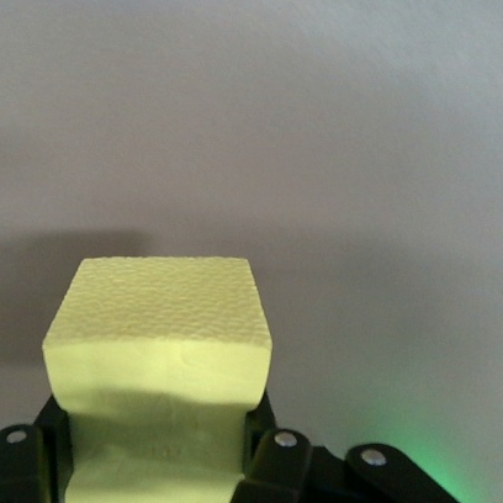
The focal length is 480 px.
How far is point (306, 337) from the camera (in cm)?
29.4
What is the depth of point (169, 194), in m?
0.25
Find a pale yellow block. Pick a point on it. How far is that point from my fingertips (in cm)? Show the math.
Where the fingertips would meet: at (163, 411), depth ~ 16.4 cm
Pale yellow block: at (158, 345), depth ~ 11.9 cm
Ahead = object depth - fingertip depth = 11.9 - 16.4 = -4.5 cm
Right of the fingertips ~ 0.2 cm
Down from the fingertips ~ -3.4 cm
Total distance = sqrt(ahead**2 + right**2 + down**2) = sqrt((-4.5)**2 + 0.2**2 + (-3.4)**2) = 5.6 cm
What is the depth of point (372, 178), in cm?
26.4
